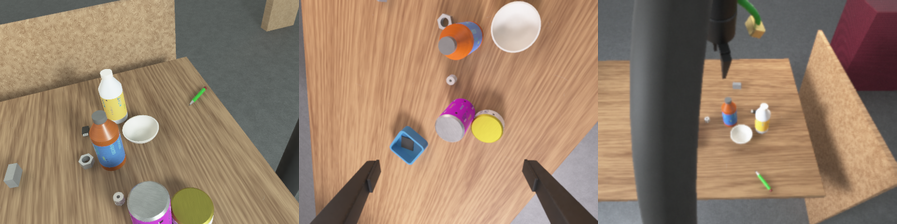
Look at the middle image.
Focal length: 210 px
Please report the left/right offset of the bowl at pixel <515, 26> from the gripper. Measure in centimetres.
14.7 centimetres right
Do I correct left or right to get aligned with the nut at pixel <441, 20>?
Left
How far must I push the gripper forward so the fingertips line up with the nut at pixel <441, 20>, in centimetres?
42.6 centimetres
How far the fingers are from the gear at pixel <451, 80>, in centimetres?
41.7 centimetres
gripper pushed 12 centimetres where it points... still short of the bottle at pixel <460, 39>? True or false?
True
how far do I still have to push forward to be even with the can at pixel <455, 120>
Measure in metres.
0.312 metres
